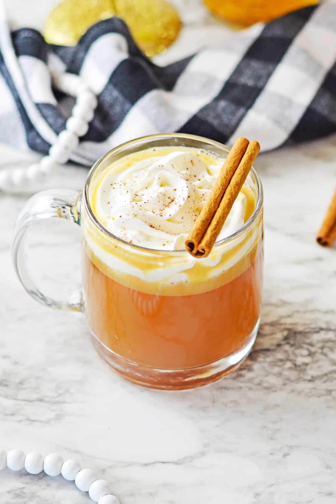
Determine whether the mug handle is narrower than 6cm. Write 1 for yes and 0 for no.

1

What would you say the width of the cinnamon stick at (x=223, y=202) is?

Looks like 1.0cm.

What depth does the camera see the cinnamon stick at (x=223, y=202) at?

That's 41.6cm.

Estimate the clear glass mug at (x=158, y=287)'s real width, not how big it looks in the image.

About 11.1cm across.

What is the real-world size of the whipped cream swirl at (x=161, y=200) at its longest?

Maybe 6.8cm.

